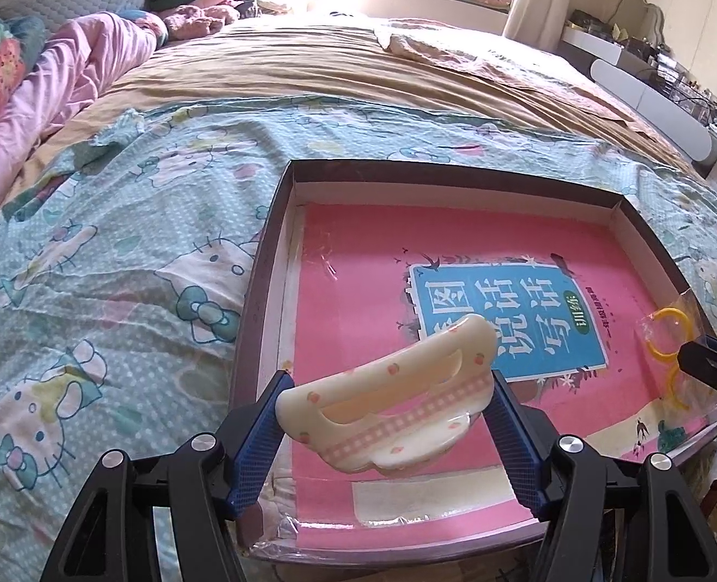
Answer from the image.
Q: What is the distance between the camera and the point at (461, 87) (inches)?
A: 18.8
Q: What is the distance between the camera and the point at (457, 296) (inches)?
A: 7.6
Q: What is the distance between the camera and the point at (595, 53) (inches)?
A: 53.8
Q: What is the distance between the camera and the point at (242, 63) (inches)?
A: 21.6
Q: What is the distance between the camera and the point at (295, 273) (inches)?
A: 7.9
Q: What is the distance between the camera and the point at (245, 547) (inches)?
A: 3.1
